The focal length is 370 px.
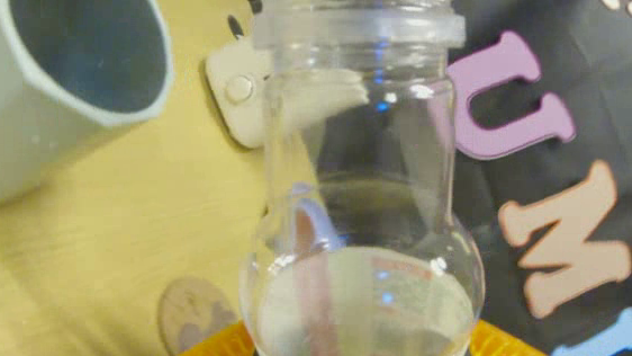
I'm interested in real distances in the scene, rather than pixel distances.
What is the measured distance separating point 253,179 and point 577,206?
2.445ft

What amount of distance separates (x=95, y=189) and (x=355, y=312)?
0.687 feet

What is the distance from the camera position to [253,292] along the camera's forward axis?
0.089 metres

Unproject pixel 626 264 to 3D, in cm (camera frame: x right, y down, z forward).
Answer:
(77.0, 26.5, 66.2)

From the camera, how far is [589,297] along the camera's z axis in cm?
67.5

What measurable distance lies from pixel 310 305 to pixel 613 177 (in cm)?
96.6

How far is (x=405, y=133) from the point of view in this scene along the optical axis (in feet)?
0.233

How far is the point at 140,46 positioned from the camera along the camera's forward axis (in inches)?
5.66

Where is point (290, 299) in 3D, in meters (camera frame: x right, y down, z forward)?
(-0.007, 0.032, 0.081)

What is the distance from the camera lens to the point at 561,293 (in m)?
0.695

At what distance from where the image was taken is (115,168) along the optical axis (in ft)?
0.790

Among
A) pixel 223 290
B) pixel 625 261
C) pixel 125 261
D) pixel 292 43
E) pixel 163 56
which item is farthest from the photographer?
pixel 625 261

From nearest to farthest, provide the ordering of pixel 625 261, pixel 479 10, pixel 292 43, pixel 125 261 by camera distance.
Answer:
pixel 292 43
pixel 125 261
pixel 625 261
pixel 479 10

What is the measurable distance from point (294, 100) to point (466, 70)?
891 millimetres

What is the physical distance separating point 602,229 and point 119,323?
0.957 m

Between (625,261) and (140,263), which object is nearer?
(140,263)

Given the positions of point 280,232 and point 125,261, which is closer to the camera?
point 280,232

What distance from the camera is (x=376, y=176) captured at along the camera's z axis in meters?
0.073

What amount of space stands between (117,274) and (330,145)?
7.86 inches

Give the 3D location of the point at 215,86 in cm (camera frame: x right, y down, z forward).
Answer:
(-12.0, -12.0, 40.8)

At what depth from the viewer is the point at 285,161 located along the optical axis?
7.9cm

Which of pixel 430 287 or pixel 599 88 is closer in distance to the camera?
pixel 430 287

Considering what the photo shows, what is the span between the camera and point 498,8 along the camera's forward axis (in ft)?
2.710
